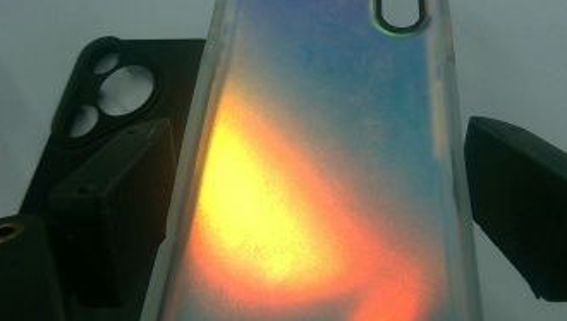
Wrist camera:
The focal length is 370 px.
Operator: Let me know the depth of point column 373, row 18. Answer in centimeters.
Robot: 10.7 centimeters
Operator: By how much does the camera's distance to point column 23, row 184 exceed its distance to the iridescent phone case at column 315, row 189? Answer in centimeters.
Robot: 9.5 centimeters
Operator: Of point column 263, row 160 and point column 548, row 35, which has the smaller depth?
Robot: Point column 263, row 160
